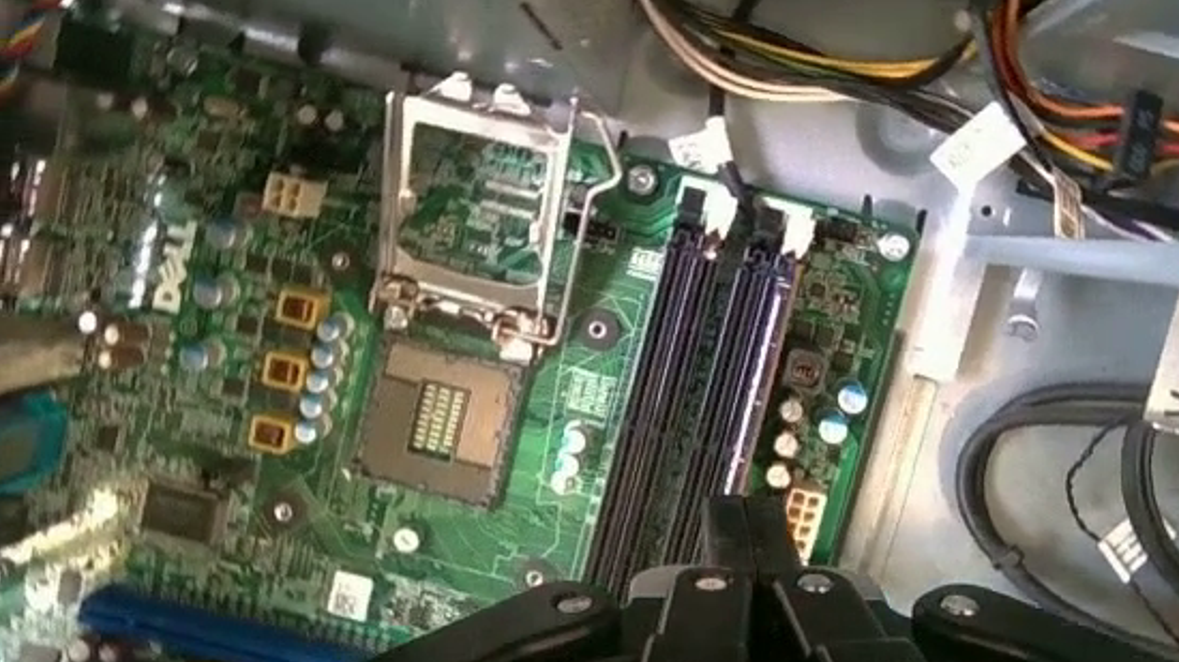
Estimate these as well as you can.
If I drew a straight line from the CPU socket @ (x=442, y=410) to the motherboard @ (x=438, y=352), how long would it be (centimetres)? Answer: approx. 1.7cm
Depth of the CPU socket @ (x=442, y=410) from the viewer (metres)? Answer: approx. 0.239m
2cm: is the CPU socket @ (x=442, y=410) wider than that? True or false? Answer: true
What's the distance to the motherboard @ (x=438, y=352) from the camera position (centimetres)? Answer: approx. 23.6cm
